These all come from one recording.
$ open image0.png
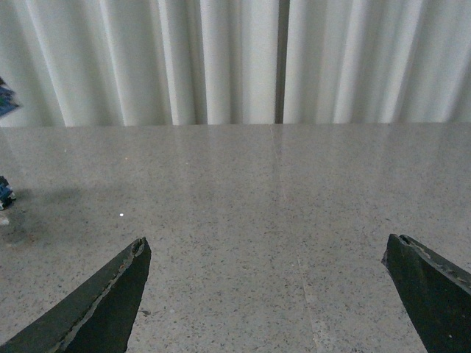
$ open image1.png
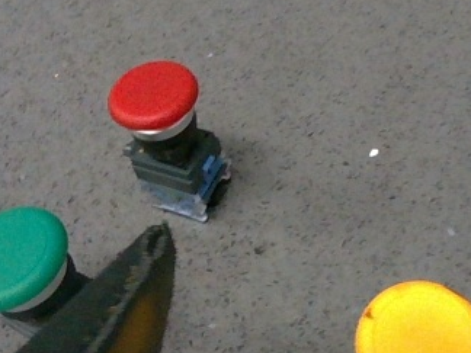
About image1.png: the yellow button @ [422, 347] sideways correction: right by 3 cm
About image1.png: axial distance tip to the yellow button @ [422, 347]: 3 cm
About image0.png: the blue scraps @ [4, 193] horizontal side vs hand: left
